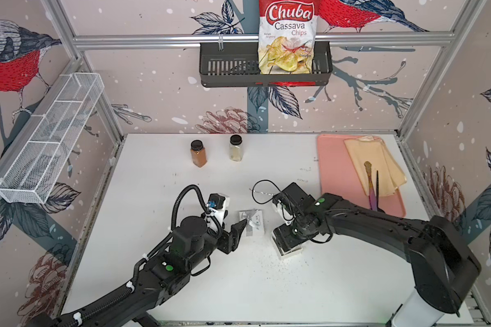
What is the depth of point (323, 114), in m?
1.215
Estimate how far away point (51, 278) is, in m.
0.858
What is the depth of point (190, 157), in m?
1.111
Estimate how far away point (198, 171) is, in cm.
111.0
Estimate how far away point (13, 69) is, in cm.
74.2
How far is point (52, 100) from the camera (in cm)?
82.3
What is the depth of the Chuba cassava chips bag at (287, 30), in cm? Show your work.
Physical span ≈ 16.2 cm
Endpoints: (259, 30), (315, 30)
Span in the image = 315 - 259 = 56 px
Focal length ≈ 300 px
Depth = focal length · physical span / span in the image = 300 · 16.2 / 56 = 86.8 cm
